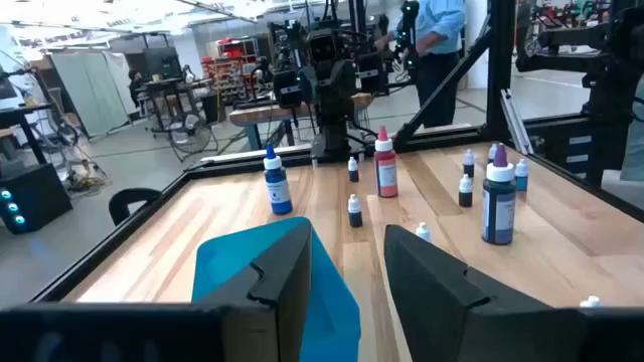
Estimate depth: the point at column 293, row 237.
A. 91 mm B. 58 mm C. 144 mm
A.
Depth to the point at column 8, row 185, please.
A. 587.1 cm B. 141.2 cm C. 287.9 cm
C.
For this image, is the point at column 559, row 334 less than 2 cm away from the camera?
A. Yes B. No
B.
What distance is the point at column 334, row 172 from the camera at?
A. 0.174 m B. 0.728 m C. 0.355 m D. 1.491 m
B.
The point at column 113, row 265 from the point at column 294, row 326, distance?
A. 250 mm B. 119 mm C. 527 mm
C.
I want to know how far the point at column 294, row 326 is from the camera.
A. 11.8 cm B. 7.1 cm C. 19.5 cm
B.
